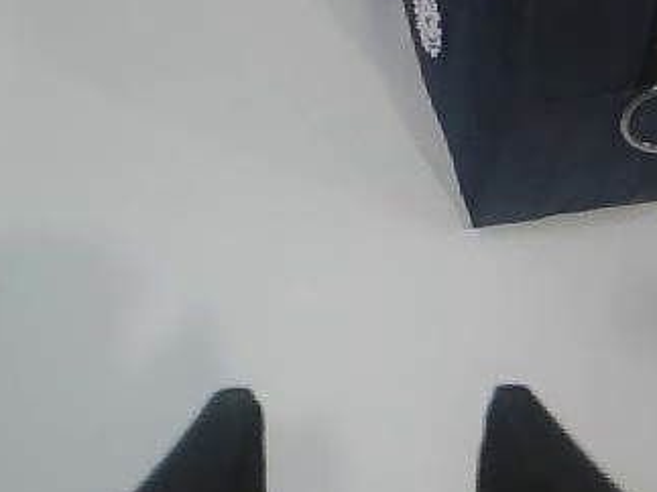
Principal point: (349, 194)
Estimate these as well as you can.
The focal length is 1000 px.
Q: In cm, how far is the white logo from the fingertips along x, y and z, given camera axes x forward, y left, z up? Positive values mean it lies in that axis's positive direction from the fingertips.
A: [29.9, -2.9, 11.2]
